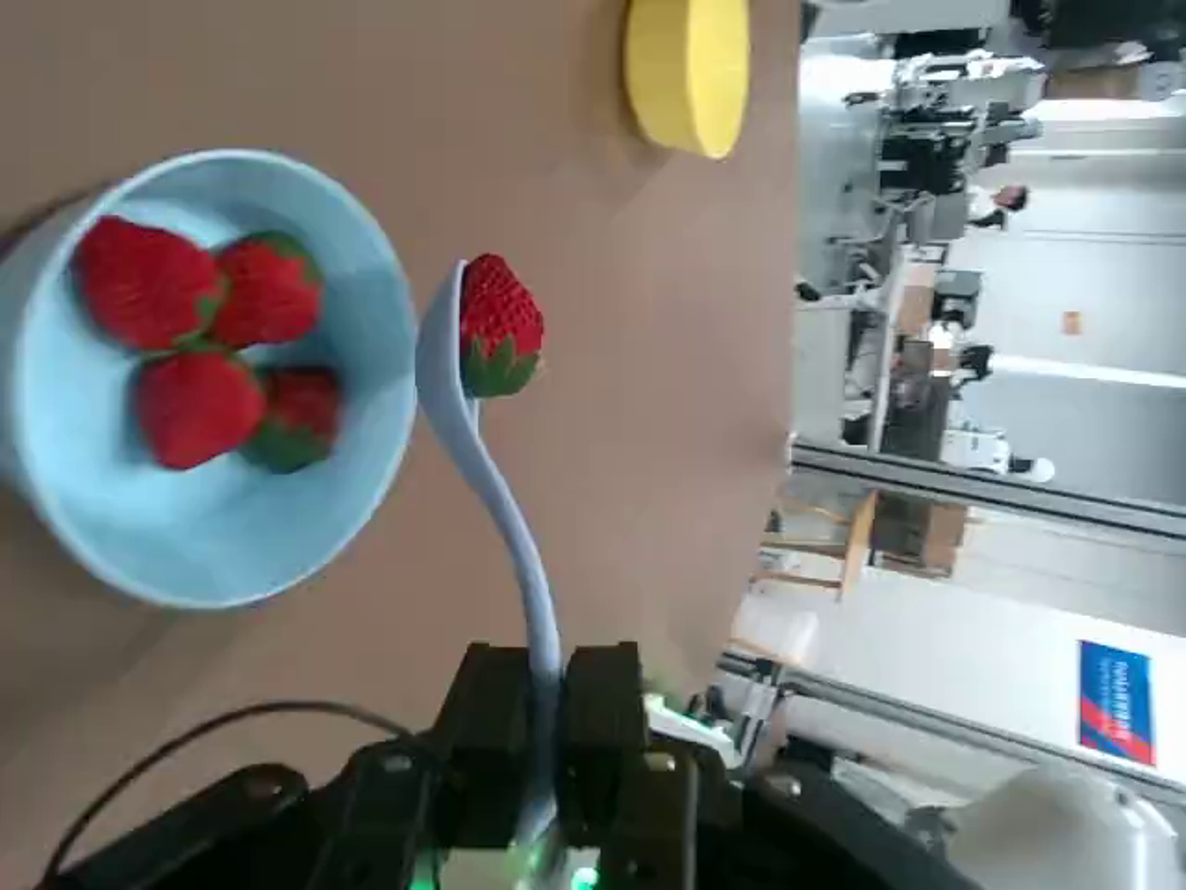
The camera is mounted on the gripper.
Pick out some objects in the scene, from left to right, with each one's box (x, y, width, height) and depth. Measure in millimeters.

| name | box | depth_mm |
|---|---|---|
| light blue bowl | [0, 150, 415, 460] | 215 |
| red strawberry | [74, 215, 148, 135] | 177 |
| red strawberry | [135, 350, 130, 119] | 190 |
| red strawberry | [211, 232, 111, 117] | 204 |
| red strawberry | [245, 367, 96, 106] | 220 |
| yellow cup | [625, 0, 126, 159] | 399 |
| wooden chair | [752, 493, 125, 108] | 2910 |
| blue and red sign | [1080, 642, 74, 124] | 3340 |

